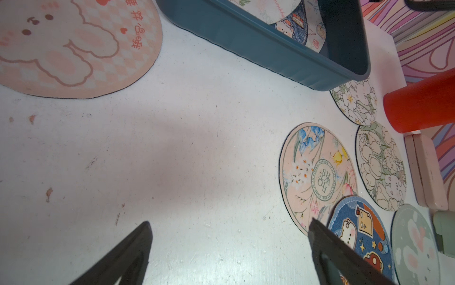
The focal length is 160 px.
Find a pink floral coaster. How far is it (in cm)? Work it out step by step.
Pixel: (316, 169)
Edge pixels: (291, 132), (332, 209)
Size in the image = sqrt((332 - 291)^2 + (209 - 132)^2) = 87 px
Physical size: about 13.4 cm
Depth = focal length * physical size / size in the image = 160 * 13.4 / 87 = 24.6 cm
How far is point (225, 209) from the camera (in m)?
0.189
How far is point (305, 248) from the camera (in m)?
0.221
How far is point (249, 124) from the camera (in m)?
0.229
